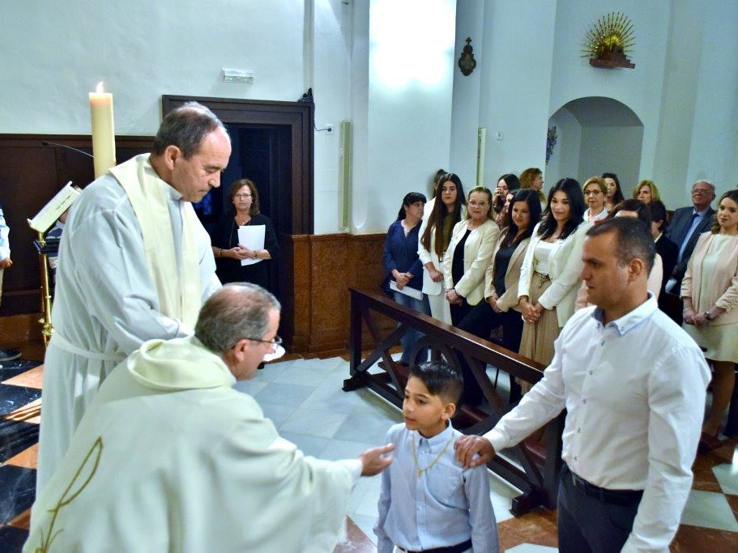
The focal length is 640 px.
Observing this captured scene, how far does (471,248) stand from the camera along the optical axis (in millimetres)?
4500

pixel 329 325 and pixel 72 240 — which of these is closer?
pixel 72 240

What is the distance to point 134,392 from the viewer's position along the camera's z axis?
1473mm

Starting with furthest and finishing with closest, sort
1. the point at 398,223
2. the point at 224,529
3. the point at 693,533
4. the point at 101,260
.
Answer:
the point at 398,223
the point at 693,533
the point at 101,260
the point at 224,529

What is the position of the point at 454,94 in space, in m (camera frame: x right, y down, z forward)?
(0.94, -2.00, 6.99)

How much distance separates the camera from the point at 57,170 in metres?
5.27

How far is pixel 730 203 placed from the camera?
3938 mm

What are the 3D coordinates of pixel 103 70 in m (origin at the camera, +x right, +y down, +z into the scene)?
(-2.16, -1.67, 5.21)

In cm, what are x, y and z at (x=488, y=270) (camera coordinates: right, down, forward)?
(82, -4, 439)

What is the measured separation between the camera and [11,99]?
503 cm

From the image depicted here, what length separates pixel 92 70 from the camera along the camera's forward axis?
5.18m

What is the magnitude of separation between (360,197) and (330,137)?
2.03ft

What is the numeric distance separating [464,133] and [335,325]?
2.60 metres

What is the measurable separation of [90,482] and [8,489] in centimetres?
239

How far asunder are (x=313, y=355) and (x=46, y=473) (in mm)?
3549

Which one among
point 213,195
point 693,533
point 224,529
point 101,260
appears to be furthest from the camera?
point 213,195

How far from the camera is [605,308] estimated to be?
1.73 metres

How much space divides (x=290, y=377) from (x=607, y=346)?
146 inches

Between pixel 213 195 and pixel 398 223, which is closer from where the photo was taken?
pixel 398 223

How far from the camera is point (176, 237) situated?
2.22 metres

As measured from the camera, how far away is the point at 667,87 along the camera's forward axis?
8347 mm

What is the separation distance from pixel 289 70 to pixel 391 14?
104cm

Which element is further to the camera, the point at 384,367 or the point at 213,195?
the point at 213,195
